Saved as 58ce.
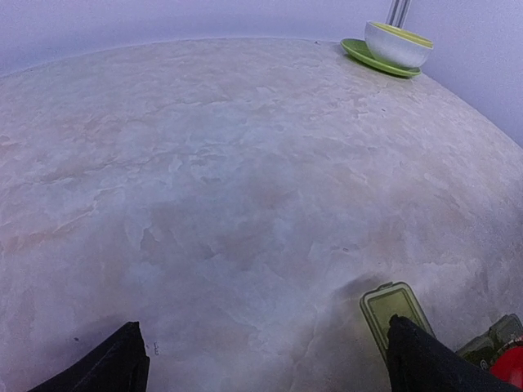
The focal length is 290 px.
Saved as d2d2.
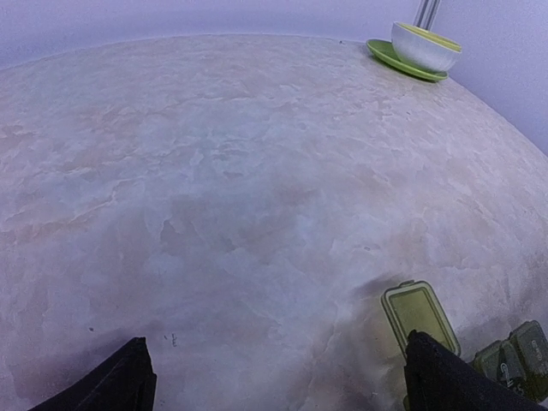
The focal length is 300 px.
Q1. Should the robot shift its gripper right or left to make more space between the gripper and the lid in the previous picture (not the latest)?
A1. Left.

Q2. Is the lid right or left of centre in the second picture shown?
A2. Right.

